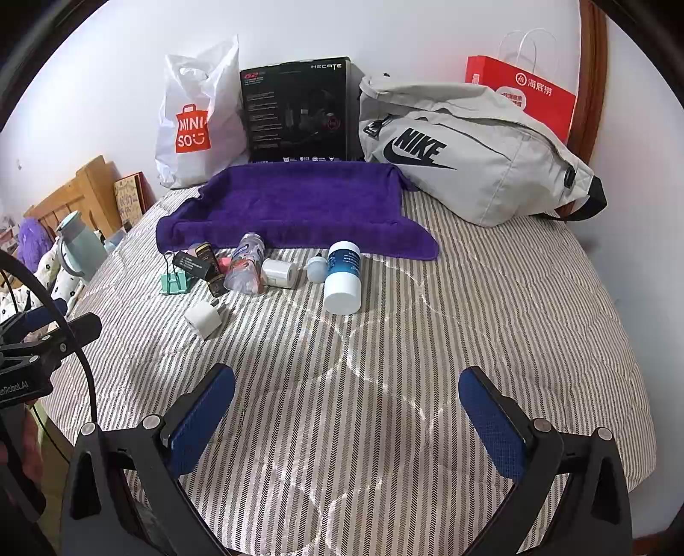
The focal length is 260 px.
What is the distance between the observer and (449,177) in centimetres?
34.2

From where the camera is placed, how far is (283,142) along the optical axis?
47.0cm

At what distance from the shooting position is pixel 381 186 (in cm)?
42.0

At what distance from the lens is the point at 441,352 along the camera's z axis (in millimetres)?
228

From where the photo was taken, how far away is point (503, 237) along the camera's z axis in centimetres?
35.0

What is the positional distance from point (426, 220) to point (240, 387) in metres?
0.33

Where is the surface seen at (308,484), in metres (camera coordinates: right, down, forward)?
(-0.029, 0.144, 0.155)

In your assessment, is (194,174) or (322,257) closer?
(322,257)

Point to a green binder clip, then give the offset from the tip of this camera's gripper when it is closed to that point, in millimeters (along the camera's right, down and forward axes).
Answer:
(175, 282), offset (-216, -47, 151)

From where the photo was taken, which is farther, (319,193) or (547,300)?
(319,193)

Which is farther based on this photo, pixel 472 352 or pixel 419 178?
pixel 419 178

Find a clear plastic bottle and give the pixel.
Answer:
(248, 267)

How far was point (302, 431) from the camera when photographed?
0.603 feet

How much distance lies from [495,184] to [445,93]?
0.18 meters

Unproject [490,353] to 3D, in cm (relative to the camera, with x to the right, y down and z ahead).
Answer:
(14.1, 6.1, 22.5)

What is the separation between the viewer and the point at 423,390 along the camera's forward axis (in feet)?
0.67

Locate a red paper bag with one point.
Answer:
[530,92]

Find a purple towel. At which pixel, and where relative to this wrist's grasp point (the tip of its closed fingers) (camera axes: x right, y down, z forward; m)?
[295, 205], offset (-0.082, -0.170, 0.264)

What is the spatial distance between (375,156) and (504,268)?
1.016ft

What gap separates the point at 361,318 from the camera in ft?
0.84

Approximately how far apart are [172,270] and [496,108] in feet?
1.73

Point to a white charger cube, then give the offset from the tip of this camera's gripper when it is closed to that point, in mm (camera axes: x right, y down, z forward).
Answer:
(203,319), offset (-142, -9, 101)
